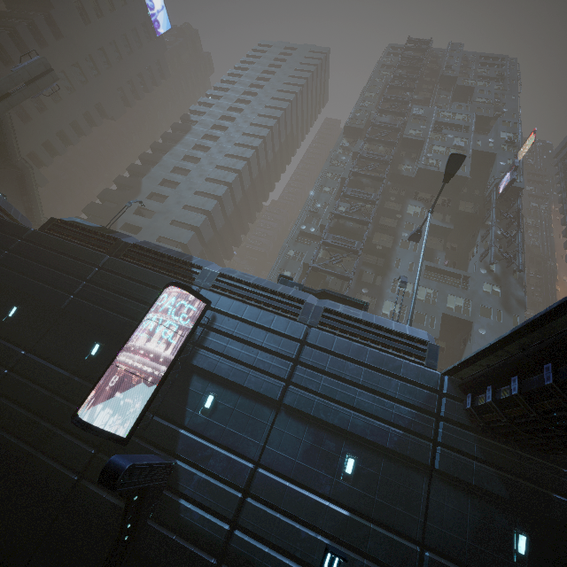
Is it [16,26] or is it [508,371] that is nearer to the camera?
[508,371]

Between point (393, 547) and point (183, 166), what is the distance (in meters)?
46.6

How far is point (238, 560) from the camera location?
9.19m

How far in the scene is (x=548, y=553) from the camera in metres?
9.11

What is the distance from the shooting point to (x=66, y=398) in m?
12.2

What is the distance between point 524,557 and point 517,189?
3755 cm

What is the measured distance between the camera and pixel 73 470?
10.8 m

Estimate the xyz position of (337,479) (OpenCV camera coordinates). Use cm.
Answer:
(196, 718, 1037)

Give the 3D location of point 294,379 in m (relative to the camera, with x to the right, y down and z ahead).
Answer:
(0.47, 4.10, 12.09)

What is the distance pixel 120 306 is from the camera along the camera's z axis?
47.0 ft

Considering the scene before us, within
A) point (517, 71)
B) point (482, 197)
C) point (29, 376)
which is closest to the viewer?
point (29, 376)

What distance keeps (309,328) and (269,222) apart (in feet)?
215

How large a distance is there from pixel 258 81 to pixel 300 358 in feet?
202

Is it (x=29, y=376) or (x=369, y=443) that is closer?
(x=369, y=443)

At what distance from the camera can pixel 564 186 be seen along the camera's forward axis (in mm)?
51375

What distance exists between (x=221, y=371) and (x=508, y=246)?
1403 inches

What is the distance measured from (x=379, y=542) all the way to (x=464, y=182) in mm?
38819

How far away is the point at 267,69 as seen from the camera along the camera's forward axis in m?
58.7

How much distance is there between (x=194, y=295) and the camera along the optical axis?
1343cm

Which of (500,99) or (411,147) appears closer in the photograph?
(411,147)

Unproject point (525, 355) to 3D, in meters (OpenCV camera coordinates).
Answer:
(6.99, 2.08, 8.18)

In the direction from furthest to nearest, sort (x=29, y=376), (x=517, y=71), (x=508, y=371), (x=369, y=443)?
(x=517, y=71) → (x=29, y=376) → (x=369, y=443) → (x=508, y=371)

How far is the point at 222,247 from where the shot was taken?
149 ft
